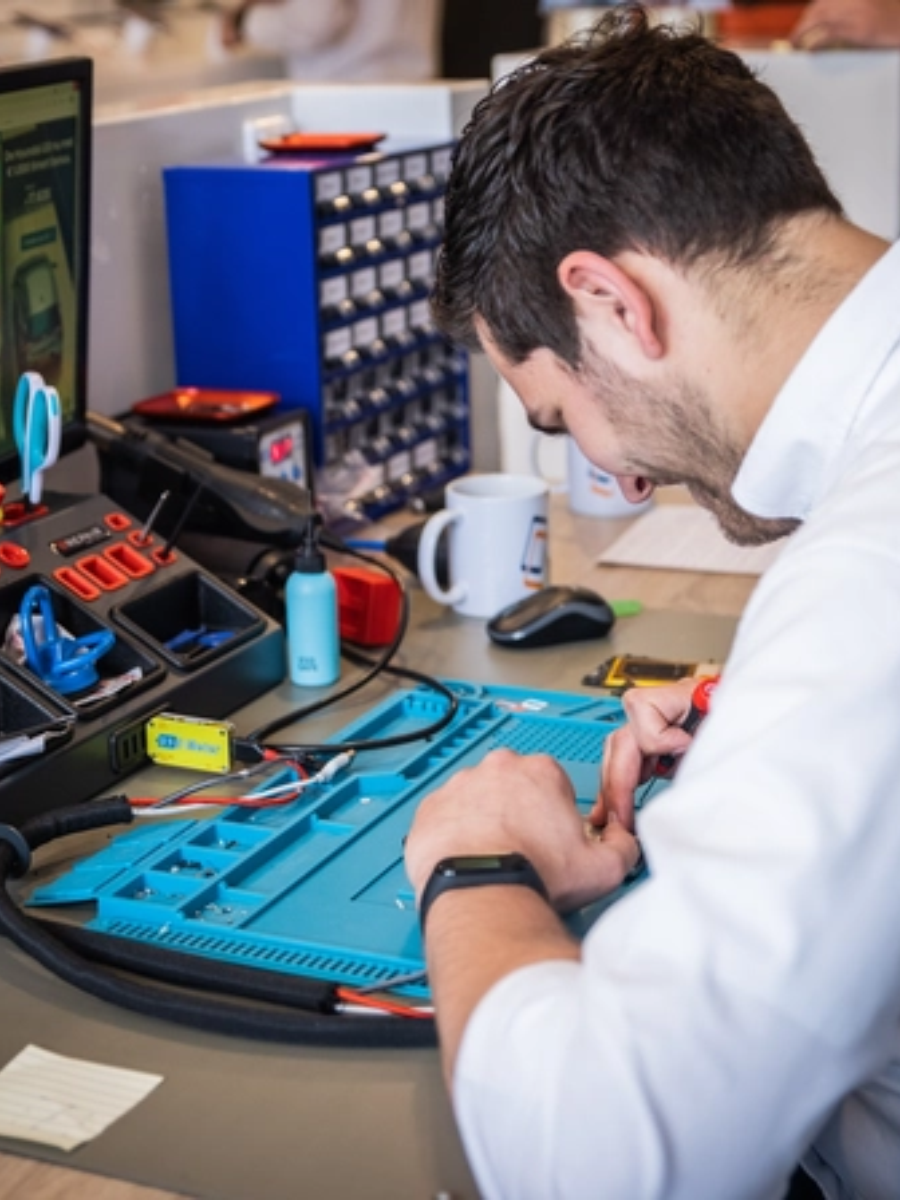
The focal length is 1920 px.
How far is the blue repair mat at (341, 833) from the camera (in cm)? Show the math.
Edges: (140, 941), (614, 700)
Physical size: about 33.1 cm
Size in the image = sqrt((614 - 140)^2 + (941 - 700)^2) = 532 px
Depth = focal length * physical size / size in the image = 1920 * 33.1 / 532 = 119.5 cm
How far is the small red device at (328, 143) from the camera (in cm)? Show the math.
Edges: (256, 143), (380, 143)
Physical size: about 13.2 cm
Size in the image = 380 - 256 = 124 px
Depth = focal length * physical size / size in the image = 1920 * 13.2 / 124 = 204.4 cm
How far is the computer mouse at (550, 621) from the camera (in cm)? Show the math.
Edges: (486, 627), (612, 608)
Physical size: about 11.0 cm
Size in the image = sqrt((612 - 486)^2 + (627 - 608)^2) = 127 px
Depth = focal length * physical size / size in the image = 1920 * 11.0 / 127 = 166.3 cm
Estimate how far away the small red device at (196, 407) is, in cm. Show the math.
Edges: (139, 401), (271, 409)
Physical size: about 12.9 cm
Size in the image = sqrt((271 - 139)^2 + (409 - 401)^2) = 132 px
Depth = focal length * physical size / size in the image = 1920 * 12.9 / 132 = 187.6 cm
